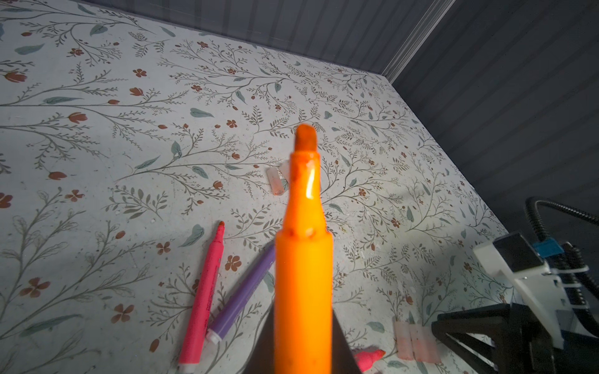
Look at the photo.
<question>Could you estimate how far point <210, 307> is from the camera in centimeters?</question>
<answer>I'd say 18.9 cm.</answer>
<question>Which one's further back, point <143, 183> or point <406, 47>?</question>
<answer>Point <406, 47>.</answer>
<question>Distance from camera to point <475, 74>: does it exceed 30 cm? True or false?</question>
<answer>true</answer>
